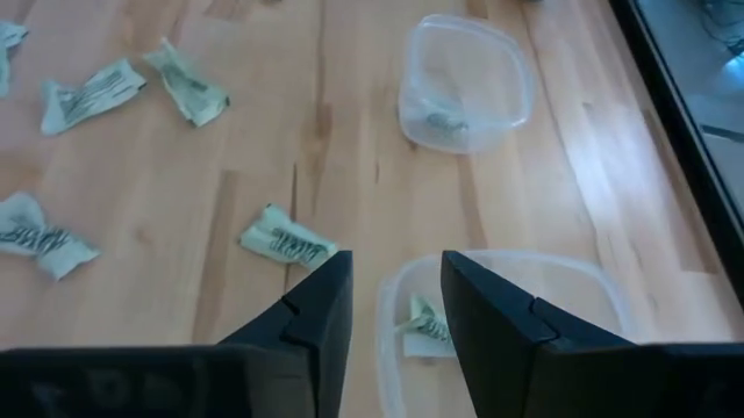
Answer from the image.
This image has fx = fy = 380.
**side-to-side offset of the smaller tub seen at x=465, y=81 from fingertips
Report lengths in centimetres.**
right 7.0

**How far should I advance the hand so its fingertips are level with the smaller tub (centimetres)? Just the number.**
24.4

**Based on the wrist camera, what up or down move of the end effector aligns it with the smaller tub (centimetres)?**
up 4.2

